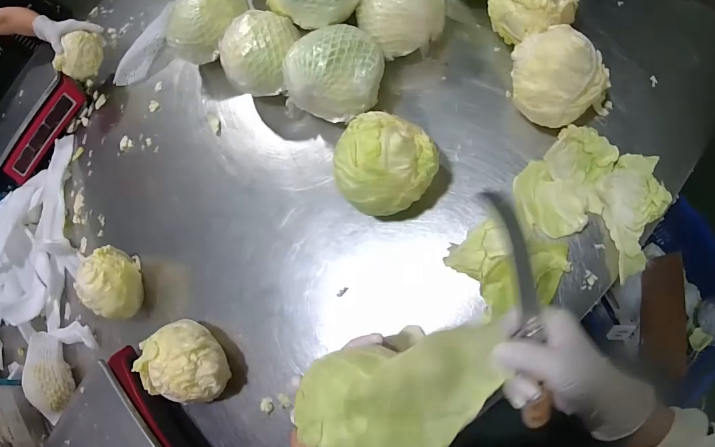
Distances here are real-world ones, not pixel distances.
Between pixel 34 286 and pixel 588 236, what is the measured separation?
1043mm

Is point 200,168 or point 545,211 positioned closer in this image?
point 545,211

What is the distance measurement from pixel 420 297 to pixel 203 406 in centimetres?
38.0

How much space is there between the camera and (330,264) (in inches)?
21.28

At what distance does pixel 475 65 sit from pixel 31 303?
1.00 meters

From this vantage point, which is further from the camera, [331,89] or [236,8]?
[236,8]

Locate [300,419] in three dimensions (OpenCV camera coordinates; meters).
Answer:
(-0.051, 0.181, 0.344)

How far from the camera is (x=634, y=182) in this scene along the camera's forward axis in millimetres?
434

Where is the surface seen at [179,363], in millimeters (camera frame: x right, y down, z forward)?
(-225, 183, 470)

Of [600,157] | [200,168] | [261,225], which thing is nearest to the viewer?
[600,157]

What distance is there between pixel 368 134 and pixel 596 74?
29.4 cm

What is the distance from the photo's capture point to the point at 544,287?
0.45 meters

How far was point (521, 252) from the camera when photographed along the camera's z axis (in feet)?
0.89

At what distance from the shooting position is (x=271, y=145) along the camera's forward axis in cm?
61.1

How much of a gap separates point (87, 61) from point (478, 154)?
0.80 m

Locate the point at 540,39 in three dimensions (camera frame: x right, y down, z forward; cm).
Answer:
(22.0, -21.3, 41.9)

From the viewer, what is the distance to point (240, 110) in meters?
0.64

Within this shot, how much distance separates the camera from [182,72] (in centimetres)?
72.0

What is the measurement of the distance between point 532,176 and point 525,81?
118 millimetres

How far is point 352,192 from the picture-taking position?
0.45 meters

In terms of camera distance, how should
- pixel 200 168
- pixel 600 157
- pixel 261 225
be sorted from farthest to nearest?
pixel 200 168 > pixel 261 225 > pixel 600 157

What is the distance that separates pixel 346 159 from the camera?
452 mm

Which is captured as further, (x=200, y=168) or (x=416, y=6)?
(x=200, y=168)
